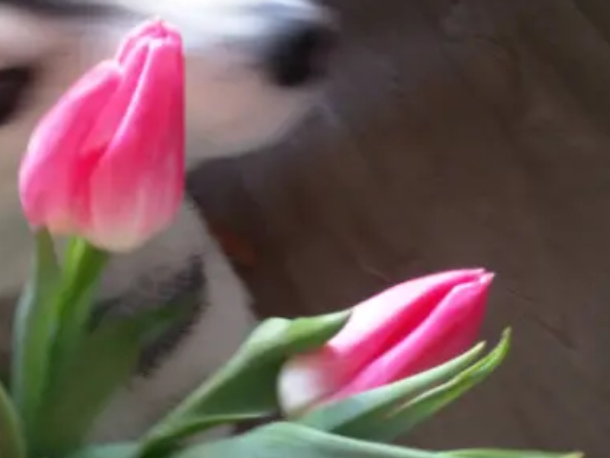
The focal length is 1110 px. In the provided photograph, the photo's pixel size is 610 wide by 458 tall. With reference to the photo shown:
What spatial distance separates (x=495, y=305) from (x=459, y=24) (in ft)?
1.29

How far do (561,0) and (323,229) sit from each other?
443 millimetres

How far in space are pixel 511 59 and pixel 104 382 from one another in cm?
107

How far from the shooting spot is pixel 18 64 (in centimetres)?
70

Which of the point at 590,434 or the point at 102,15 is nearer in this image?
the point at 102,15

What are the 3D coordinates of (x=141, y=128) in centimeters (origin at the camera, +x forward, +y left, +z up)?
(34, 5, 3)

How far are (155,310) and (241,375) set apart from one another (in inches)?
2.5

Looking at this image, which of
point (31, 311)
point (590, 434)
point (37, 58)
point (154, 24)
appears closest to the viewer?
point (154, 24)

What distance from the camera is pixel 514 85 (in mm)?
1402

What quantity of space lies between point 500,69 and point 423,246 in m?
0.27

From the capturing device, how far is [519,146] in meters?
1.37

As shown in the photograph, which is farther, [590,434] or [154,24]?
[590,434]

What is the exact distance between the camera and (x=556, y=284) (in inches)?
50.6

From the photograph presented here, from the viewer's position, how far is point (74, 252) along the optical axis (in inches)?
15.8

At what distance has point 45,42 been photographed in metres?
0.70

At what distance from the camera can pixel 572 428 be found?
47.8 inches

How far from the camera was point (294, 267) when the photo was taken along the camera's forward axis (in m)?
1.31

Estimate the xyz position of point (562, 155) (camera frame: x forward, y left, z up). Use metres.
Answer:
(1.36, -0.31, 0.09)

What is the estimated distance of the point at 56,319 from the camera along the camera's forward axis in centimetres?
42

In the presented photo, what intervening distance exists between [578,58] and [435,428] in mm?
523

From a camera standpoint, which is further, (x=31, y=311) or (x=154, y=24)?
(x=31, y=311)

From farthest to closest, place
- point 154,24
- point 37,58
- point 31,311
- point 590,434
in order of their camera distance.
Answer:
1. point 590,434
2. point 37,58
3. point 31,311
4. point 154,24

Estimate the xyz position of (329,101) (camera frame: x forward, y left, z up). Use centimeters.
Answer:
(141, -3, 16)
